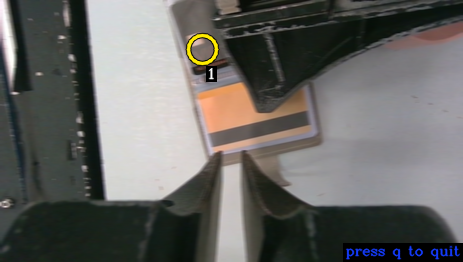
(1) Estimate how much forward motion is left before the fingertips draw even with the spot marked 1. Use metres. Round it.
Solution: 0.09
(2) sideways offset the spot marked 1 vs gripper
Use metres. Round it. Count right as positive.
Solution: -0.02
